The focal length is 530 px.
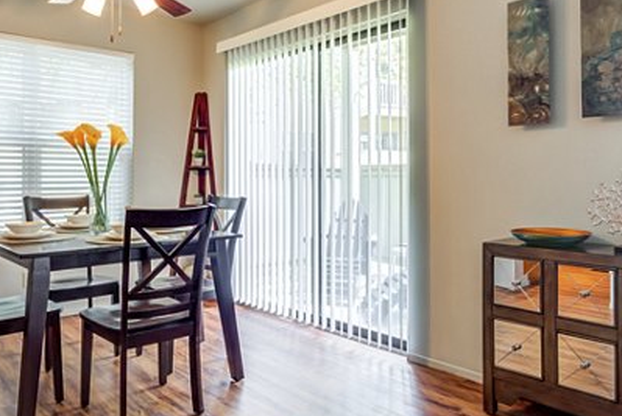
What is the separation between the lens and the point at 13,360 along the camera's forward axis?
316 centimetres

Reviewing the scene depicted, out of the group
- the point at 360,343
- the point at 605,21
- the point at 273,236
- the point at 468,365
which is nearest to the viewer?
the point at 605,21

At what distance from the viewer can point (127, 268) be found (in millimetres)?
2248

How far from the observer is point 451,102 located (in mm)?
2984

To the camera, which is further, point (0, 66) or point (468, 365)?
point (0, 66)

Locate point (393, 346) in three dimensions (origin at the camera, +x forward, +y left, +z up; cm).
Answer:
(334, -51, -86)

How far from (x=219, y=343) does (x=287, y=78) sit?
77.8 inches

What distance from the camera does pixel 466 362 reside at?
2.97 m

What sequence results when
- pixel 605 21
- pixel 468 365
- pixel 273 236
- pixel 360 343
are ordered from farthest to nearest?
1. pixel 273 236
2. pixel 360 343
3. pixel 468 365
4. pixel 605 21

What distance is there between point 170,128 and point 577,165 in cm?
342

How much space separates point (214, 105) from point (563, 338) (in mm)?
3518

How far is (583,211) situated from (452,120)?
2.76 feet

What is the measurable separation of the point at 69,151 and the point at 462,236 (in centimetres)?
309

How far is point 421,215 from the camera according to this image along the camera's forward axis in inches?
124

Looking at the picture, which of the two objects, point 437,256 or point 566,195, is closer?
point 566,195

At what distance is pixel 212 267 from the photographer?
2858 mm

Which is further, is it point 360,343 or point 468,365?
point 360,343

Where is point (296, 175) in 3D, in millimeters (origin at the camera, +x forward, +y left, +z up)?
(3953, 107, 245)

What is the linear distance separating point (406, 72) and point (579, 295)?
161 cm

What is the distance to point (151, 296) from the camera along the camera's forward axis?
7.73ft

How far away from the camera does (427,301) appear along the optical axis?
3146 mm

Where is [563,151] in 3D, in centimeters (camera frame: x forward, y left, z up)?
(256, -119, 27)

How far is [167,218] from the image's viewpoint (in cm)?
228
